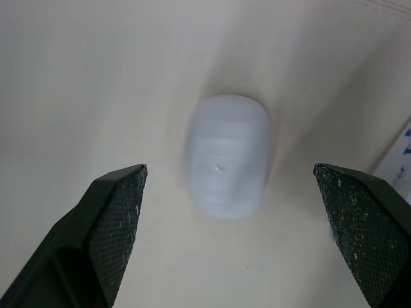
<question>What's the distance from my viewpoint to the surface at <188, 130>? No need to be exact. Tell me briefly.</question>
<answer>Somewhere near 131 mm.</answer>
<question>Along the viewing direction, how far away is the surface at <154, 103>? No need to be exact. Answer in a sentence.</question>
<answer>The surface at <154, 103> sits about 140 mm away.</answer>
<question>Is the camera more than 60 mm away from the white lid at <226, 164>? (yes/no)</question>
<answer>Yes.</answer>
